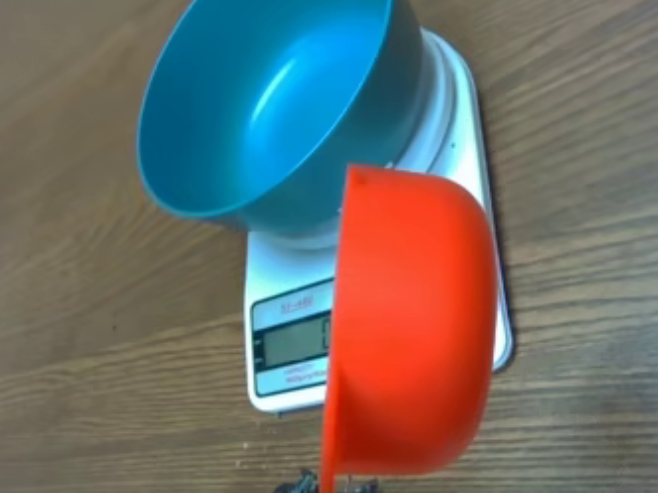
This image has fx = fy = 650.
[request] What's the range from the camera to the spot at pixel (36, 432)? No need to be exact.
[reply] 50 cm.
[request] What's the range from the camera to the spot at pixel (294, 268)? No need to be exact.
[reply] 36 cm.
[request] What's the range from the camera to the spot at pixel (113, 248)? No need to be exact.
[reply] 53 cm.
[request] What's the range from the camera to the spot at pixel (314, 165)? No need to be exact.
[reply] 27 cm.
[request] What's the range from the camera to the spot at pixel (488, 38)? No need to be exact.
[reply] 37 cm.
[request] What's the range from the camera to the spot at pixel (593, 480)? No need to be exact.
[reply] 25 cm.
